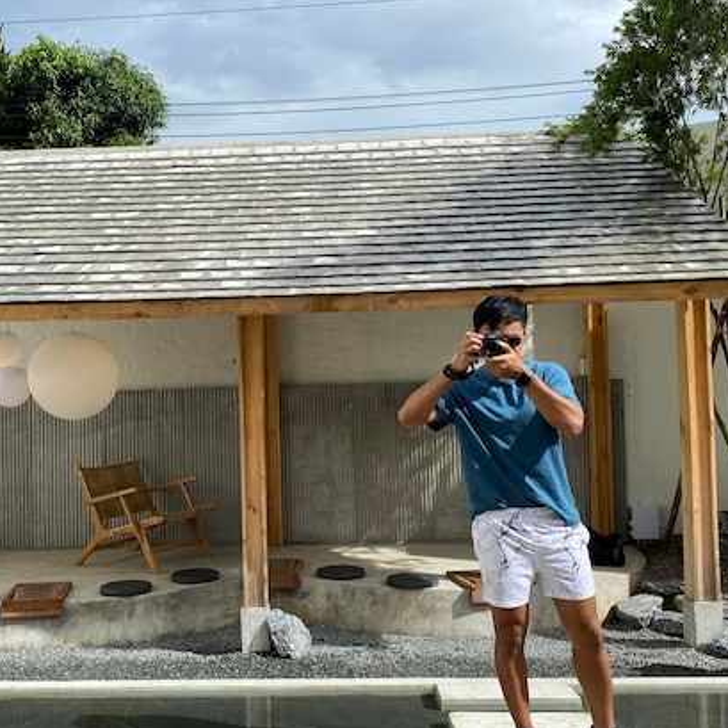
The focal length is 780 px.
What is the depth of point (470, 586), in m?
6.160
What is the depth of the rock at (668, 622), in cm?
597.3
